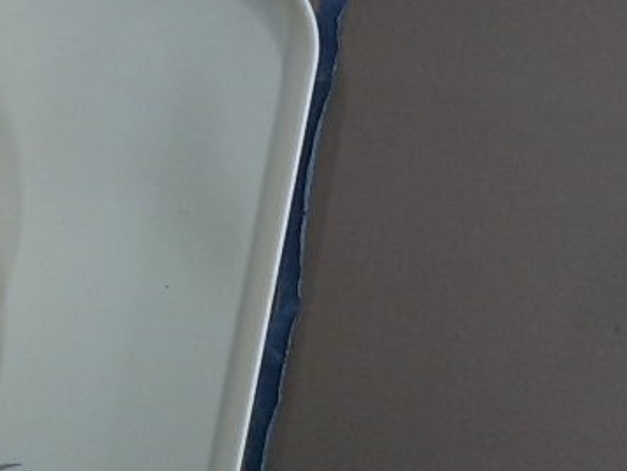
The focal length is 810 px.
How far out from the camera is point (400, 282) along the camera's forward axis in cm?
28.6

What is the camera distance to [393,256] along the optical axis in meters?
0.286

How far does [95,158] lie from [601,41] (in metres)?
0.184

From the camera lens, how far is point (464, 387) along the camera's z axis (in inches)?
11.37

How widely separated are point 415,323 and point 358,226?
40 mm

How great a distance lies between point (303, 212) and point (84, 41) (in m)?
0.093

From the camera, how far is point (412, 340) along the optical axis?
28.7 centimetres

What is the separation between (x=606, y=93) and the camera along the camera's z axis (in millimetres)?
291

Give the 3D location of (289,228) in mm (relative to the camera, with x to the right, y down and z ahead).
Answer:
(-8, -2, 283)

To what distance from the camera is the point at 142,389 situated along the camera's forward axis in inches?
10.94

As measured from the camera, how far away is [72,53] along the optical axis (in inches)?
10.85

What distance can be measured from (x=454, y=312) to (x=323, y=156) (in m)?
0.072

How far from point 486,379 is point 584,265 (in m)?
0.055

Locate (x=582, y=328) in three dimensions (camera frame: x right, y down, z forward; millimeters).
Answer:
(98, 34, 292)

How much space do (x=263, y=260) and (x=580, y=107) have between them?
0.416 ft

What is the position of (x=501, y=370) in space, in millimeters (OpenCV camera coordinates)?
(67, 48, 290)

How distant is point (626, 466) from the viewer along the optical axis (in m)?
0.293

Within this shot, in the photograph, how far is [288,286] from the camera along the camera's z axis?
28.3 centimetres
